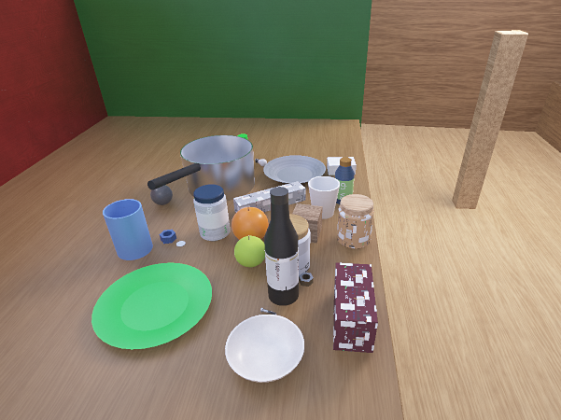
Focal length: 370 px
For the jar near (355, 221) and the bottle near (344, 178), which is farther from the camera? bottle
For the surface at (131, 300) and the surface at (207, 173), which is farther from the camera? surface at (207, 173)
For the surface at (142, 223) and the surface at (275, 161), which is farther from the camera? surface at (275, 161)
